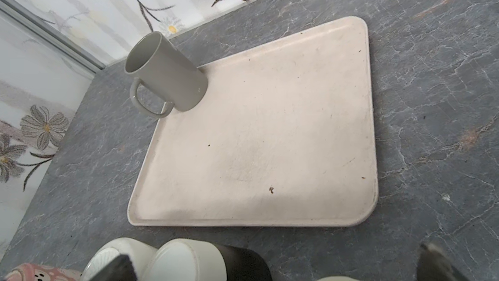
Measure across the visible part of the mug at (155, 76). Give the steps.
Actual size: about 13.2 cm
Opposite edges: (130, 52), (189, 109)
Size in the image = sqrt((189 - 130)^2 + (109 - 52)^2) = 82 px
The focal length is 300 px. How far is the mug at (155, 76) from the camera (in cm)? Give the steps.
Distance from the camera = focal length * actual size / size in the image = 300 * 13.2 / 82 = 48.3 cm
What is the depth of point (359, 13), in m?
0.435
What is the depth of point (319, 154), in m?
0.350
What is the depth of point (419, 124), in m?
0.311
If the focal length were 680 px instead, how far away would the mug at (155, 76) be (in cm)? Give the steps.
Distance from the camera = focal length * actual size / size in the image = 680 * 13.2 / 82 = 109.5 cm
